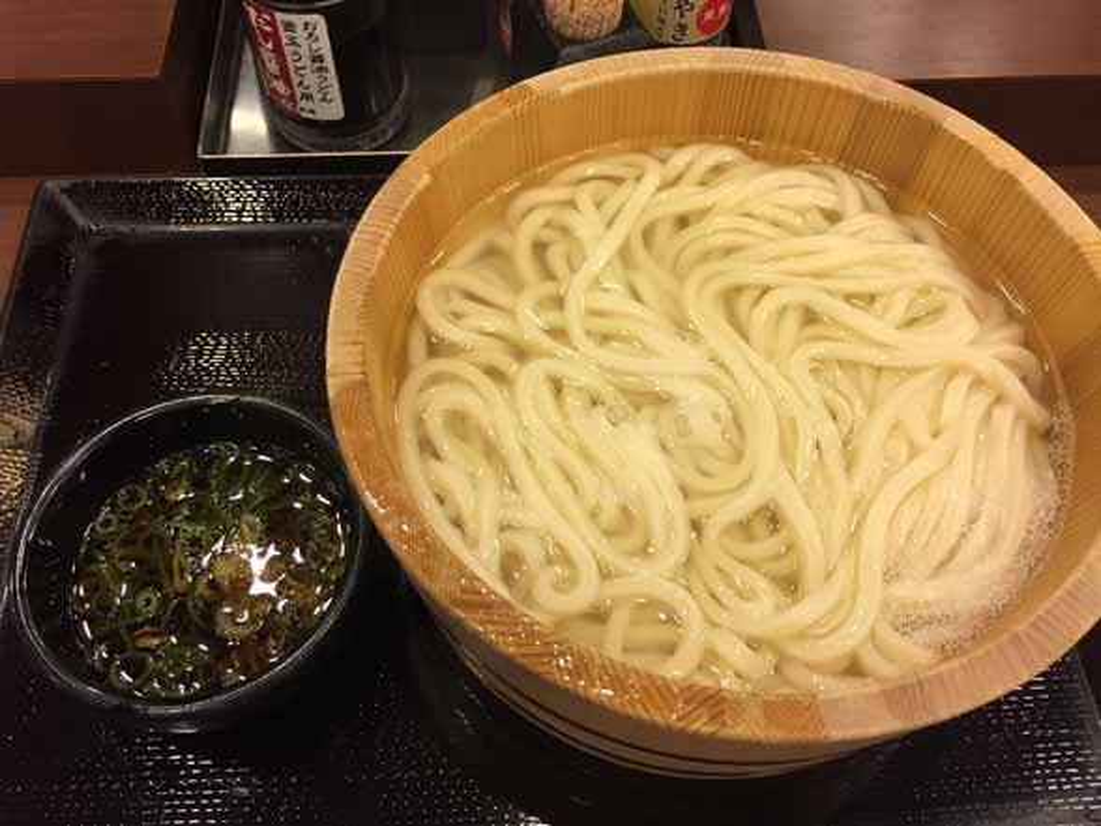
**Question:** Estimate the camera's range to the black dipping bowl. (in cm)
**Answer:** 41.1

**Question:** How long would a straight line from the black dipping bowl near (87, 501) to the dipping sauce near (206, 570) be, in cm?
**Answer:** 4.1

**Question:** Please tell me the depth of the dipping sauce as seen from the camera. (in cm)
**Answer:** 40.7

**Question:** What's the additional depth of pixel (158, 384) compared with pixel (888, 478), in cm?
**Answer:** 8.1

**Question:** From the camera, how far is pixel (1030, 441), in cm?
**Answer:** 40.2

